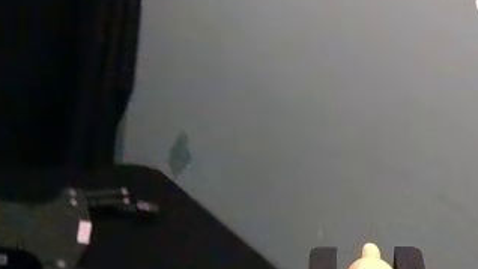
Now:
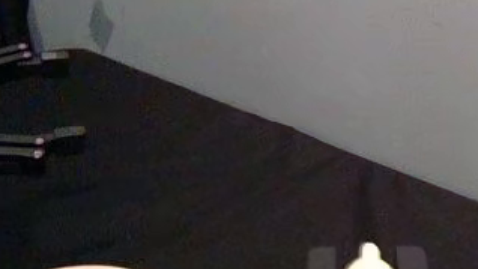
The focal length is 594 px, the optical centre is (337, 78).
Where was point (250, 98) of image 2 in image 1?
[294, 267]
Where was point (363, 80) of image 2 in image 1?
out of view
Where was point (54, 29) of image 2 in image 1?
[138, 145]
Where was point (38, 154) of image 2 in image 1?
out of view
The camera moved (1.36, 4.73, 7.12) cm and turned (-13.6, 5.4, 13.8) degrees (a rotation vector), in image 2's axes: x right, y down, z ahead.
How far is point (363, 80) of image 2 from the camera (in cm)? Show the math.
Same point in image 1: out of view, so can't triangulate
Depth ≈ 54.5 cm
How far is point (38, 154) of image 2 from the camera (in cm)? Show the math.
Same point in image 1: out of view, so can't triangulate
Depth ≈ 34.8 cm
